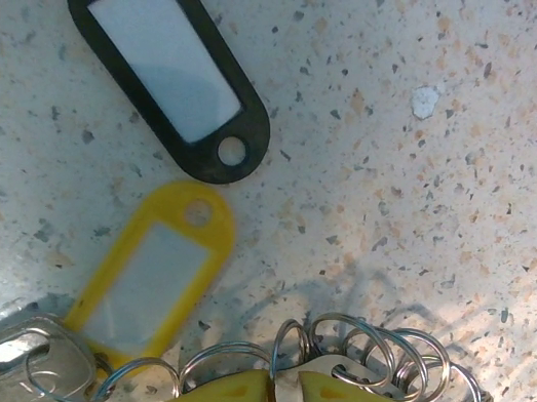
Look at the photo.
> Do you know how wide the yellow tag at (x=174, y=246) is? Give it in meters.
0.022 m
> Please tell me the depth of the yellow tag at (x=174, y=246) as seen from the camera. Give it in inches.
3.4 in
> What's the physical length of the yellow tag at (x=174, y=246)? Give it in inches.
1.7 in
